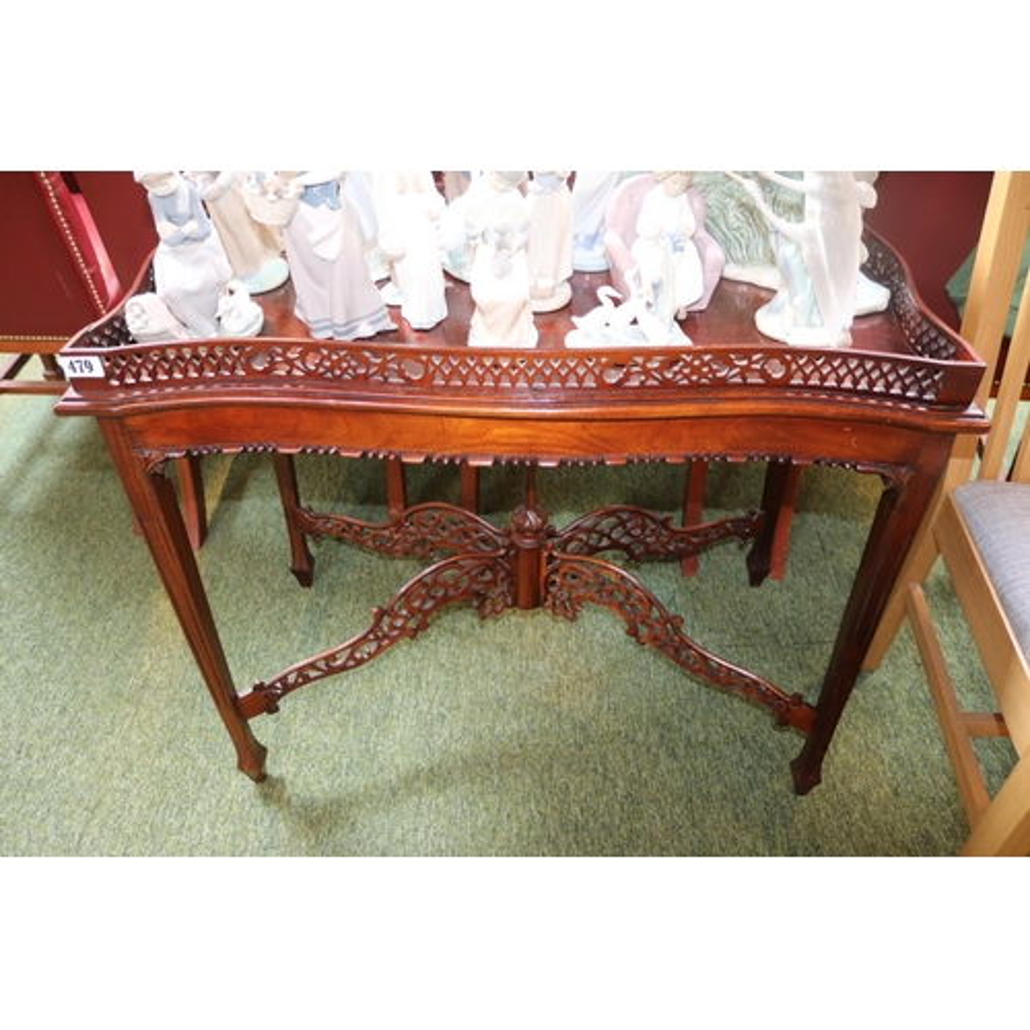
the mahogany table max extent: 0.9 m.
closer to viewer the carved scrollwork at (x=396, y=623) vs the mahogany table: The mahogany table.
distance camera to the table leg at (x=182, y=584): 1.6 m.
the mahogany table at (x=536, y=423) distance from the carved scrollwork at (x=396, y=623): 0.5 m.
